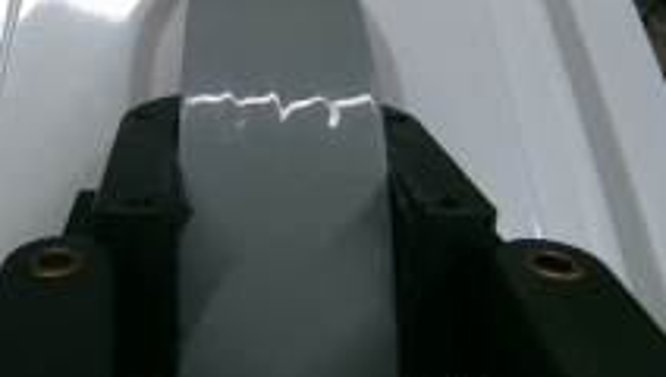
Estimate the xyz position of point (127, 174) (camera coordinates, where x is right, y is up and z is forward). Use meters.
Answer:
(-0.025, 0.002, 0.081)

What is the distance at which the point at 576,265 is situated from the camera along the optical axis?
7.8 centimetres

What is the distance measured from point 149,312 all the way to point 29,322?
19mm

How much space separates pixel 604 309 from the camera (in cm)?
7.1

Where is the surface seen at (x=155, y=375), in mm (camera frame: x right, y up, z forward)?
(-21, -22, 80)

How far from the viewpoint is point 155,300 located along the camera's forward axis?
7.7cm

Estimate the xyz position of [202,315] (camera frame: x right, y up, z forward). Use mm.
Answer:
(-15, -15, 80)

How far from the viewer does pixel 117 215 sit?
2.88 inches

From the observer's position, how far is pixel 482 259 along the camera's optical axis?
0.080m

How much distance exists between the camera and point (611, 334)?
6.7cm

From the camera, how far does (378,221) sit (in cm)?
8.7

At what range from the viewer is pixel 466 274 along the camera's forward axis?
0.082 metres

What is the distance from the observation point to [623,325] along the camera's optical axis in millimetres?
69
